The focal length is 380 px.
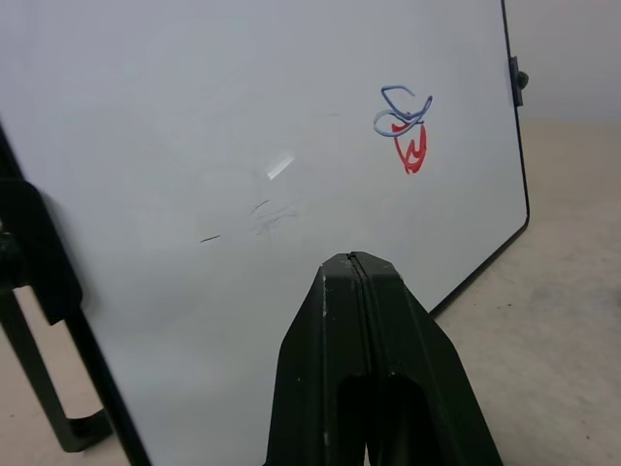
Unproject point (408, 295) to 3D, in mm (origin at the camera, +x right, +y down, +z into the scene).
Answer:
(19, 12, 74)

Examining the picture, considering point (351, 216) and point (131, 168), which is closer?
point (131, 168)

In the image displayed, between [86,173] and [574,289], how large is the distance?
24.6 centimetres

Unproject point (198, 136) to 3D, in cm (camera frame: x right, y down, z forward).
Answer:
(-3.7, -3.2, 12.6)

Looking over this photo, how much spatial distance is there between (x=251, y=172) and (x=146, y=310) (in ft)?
0.19

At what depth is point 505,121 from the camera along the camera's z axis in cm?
26.5

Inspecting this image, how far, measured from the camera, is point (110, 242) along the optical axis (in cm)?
11.0

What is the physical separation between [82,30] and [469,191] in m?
0.21

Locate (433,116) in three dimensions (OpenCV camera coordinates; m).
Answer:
(0.067, -0.064, 0.207)

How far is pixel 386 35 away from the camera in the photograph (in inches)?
7.17

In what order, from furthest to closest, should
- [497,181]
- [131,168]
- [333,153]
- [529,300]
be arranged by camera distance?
[497,181] → [529,300] → [333,153] → [131,168]

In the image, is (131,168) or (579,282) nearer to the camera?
(131,168)

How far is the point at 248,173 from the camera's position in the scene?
138 millimetres

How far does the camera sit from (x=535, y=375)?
0.558ft

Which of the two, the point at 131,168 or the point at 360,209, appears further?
the point at 360,209

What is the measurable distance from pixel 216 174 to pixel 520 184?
0.25 metres

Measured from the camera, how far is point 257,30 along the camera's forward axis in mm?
139

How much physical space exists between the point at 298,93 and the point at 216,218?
0.06 metres

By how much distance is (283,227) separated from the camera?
0.15 metres

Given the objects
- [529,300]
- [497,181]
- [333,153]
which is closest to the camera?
[333,153]

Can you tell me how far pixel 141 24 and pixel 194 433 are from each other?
130 mm

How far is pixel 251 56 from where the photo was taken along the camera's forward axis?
0.453ft

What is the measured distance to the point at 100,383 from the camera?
0.359 feet
